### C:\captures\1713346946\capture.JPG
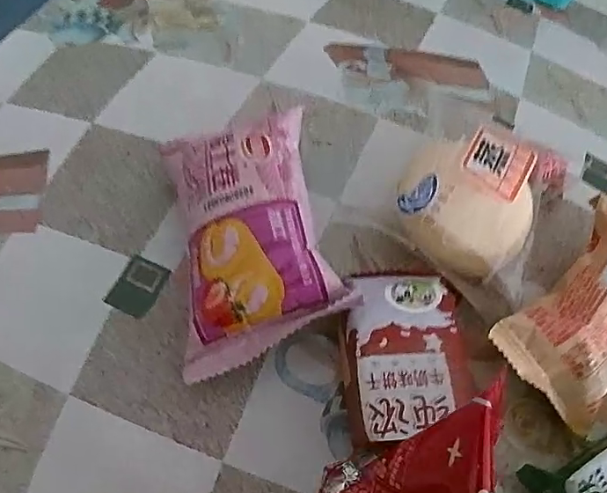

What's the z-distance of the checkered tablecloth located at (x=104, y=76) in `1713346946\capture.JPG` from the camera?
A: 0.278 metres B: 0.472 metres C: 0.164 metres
A
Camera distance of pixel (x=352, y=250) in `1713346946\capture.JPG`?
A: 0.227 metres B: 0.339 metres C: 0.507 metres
A
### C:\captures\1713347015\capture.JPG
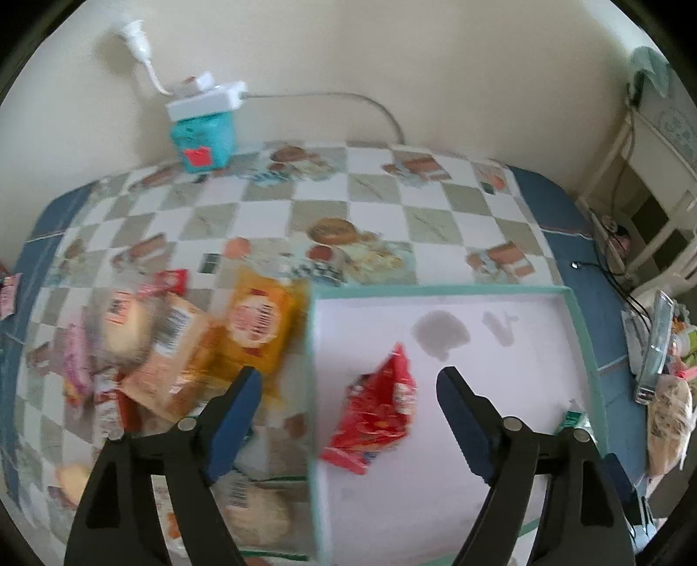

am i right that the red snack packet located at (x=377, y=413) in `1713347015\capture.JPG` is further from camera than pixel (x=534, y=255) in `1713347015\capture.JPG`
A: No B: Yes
A
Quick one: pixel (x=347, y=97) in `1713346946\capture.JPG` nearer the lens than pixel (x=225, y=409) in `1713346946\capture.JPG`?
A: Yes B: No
B
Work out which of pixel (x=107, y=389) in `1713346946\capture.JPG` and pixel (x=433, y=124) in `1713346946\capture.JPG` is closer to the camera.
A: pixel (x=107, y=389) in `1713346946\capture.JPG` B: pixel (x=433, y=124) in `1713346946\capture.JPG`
A
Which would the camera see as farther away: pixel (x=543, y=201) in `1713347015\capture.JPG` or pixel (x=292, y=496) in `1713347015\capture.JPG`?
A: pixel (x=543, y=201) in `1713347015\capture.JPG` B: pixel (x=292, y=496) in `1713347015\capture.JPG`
A
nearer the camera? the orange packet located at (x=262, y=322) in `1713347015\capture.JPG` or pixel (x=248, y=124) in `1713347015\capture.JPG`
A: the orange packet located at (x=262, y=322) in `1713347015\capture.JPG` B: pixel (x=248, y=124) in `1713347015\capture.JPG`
A
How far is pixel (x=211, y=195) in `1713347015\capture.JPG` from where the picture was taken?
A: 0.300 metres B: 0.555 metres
A
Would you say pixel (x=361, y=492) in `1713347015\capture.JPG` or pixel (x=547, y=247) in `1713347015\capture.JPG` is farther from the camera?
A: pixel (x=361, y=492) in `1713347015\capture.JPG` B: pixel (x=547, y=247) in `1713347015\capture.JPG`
B
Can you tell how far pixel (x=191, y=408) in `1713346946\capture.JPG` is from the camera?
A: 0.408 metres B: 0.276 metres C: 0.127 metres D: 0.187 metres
D
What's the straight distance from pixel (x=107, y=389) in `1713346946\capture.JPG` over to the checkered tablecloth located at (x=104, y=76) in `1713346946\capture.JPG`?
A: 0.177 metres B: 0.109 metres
A
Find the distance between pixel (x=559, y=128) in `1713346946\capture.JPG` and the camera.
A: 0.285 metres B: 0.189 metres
A
